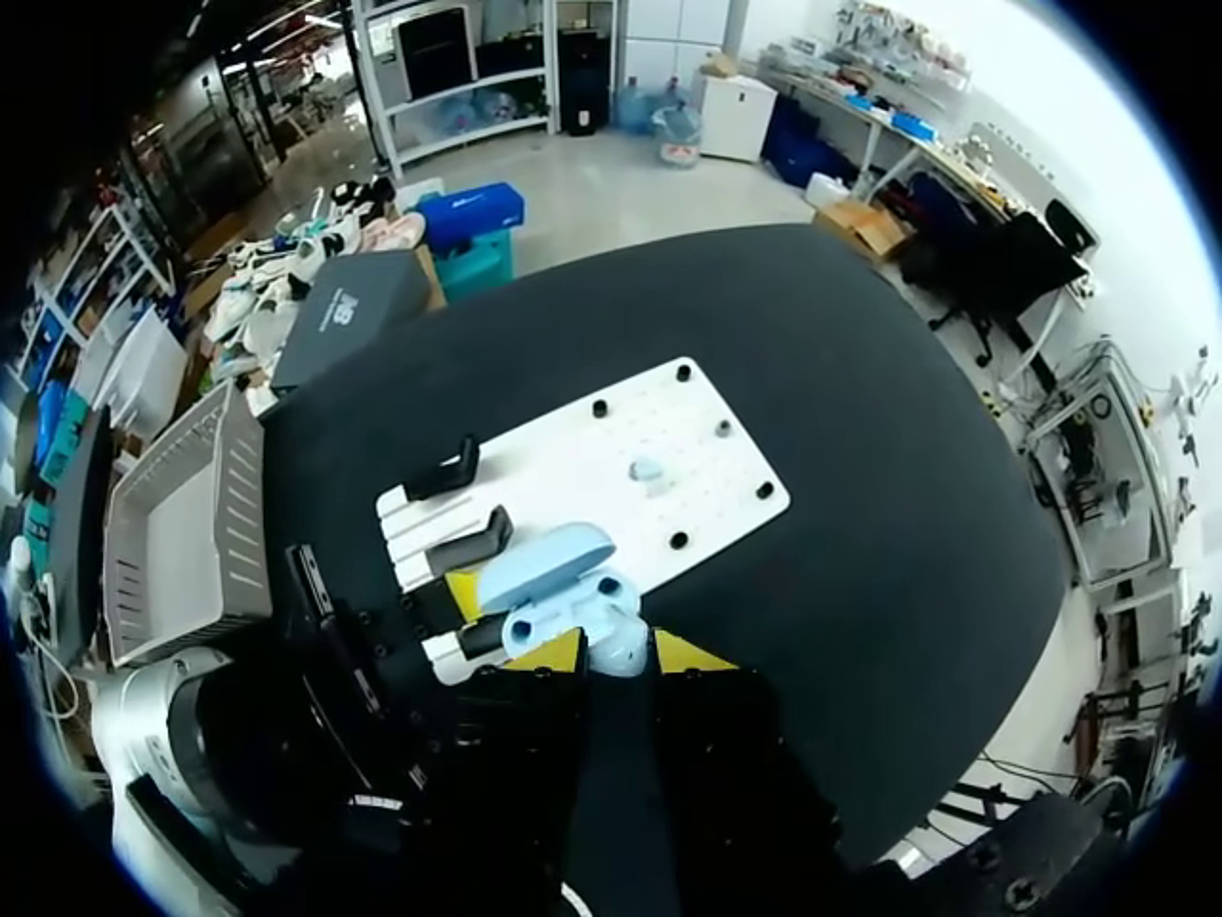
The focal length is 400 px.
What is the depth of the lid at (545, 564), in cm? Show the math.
Real size ≈ 4.4 cm
Endpoints: (478, 595), (608, 536)
Size in pixels = √((608 − 478)² + (595 − 536)²) = 143 px
Depth = focal length × real size / size in pixels = 400 × 4.4 / 143 = 12.3 cm
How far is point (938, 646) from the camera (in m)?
0.26
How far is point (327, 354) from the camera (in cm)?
50.2
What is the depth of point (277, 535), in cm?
27.9
